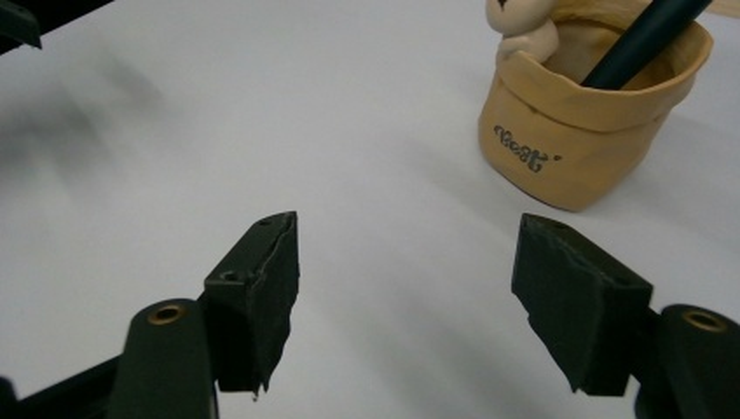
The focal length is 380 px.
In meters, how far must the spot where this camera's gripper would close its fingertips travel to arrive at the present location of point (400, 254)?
0.09

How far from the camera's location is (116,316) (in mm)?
214

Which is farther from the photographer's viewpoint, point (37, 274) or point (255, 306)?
point (37, 274)

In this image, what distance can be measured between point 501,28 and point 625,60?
0.175ft

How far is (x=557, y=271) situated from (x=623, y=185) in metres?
0.15

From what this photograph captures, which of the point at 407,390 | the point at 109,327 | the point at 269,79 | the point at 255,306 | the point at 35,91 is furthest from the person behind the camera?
the point at 35,91

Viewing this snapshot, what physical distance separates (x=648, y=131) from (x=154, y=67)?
1.291 feet

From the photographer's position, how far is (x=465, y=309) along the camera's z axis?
0.18 m

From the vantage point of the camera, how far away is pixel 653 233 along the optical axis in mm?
182

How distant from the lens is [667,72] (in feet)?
0.53

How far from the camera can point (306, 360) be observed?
17.9cm

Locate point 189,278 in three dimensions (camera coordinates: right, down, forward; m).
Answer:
(-0.104, 0.040, 0.218)

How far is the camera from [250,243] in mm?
84

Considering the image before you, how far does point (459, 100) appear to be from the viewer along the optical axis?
10.07 inches

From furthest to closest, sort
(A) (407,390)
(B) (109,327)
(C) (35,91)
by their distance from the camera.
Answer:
1. (C) (35,91)
2. (B) (109,327)
3. (A) (407,390)

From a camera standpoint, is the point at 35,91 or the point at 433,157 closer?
the point at 433,157

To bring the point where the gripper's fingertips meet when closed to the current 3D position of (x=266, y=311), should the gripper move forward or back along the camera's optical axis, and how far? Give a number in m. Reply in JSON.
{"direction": "back", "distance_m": 0.037}

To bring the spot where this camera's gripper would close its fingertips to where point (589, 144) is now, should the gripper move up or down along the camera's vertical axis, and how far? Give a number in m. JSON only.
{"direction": "up", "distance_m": 0.034}

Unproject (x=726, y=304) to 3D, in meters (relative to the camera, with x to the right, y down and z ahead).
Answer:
(0.152, 0.041, 0.160)

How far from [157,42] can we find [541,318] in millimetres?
439

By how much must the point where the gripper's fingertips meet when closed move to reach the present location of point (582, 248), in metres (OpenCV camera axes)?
(0.036, 0.002, -0.033)

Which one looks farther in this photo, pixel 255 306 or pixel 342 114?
pixel 342 114

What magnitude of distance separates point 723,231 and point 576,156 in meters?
0.08

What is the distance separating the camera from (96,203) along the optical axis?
27.0 centimetres

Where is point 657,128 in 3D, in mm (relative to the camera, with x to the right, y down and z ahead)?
(124, -35, 162)

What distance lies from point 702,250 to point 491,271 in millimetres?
96

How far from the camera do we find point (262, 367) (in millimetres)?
73
